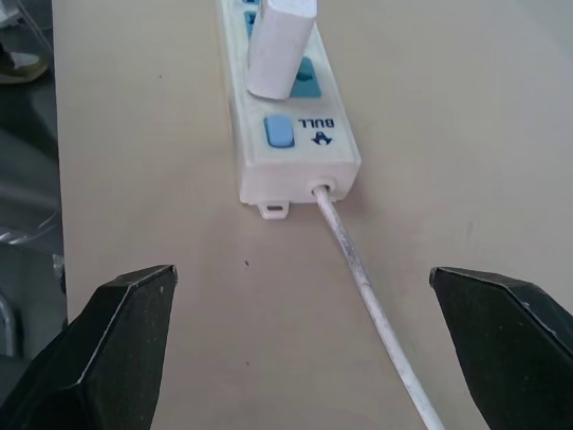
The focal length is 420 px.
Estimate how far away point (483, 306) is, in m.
0.08
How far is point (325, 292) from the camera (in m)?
0.19
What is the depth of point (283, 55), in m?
0.17
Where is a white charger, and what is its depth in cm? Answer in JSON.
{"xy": [280, 28], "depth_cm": 16.6}
